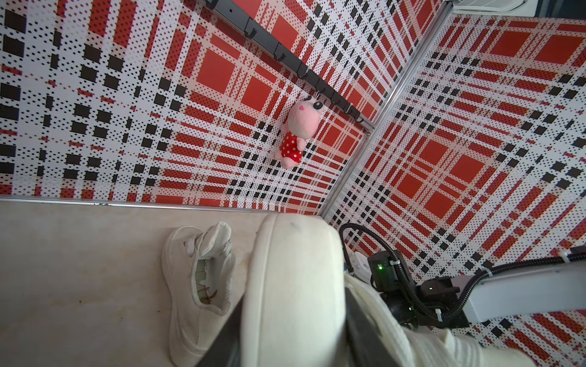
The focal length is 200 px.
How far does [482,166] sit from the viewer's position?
0.660m

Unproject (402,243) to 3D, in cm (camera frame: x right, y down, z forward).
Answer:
(40.9, 22.2, 79.0)

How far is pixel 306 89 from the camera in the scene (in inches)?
25.05

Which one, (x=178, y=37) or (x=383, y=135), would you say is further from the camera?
(x=383, y=135)

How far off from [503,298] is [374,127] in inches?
26.88

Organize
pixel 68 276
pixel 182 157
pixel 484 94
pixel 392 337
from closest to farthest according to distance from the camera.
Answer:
pixel 392 337
pixel 68 276
pixel 182 157
pixel 484 94

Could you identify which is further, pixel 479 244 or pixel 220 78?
pixel 479 244

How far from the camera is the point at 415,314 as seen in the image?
372 millimetres

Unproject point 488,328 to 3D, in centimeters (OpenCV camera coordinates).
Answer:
(56.7, 40.3, 60.3)

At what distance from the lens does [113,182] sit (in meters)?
0.484

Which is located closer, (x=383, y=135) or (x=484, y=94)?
(x=484, y=94)

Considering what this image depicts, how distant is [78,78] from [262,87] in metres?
0.360

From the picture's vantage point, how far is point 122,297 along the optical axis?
1.060 feet

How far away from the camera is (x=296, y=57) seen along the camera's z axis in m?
0.513

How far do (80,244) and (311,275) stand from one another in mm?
477

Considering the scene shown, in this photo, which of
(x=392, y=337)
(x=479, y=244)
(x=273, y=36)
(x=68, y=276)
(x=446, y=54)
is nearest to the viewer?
(x=392, y=337)

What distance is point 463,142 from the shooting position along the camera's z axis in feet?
2.306

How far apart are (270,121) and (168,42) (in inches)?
11.78

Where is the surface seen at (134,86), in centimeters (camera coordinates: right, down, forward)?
(-32.3, -17.7, 41.0)

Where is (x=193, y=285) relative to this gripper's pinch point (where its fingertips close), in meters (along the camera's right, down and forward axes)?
(-0.154, 0.096, 0.213)

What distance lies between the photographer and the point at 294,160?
61.6 cm

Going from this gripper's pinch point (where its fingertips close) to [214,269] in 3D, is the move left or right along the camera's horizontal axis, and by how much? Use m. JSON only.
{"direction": "left", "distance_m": 0.157}

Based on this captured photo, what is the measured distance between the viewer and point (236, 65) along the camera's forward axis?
0.493 meters

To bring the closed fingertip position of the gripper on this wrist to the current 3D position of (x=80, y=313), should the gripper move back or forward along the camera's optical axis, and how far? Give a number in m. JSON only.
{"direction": "forward", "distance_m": 0.188}

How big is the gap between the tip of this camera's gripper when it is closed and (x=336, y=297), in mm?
27

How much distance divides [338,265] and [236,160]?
23.78 inches

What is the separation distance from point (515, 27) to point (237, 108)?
906 millimetres
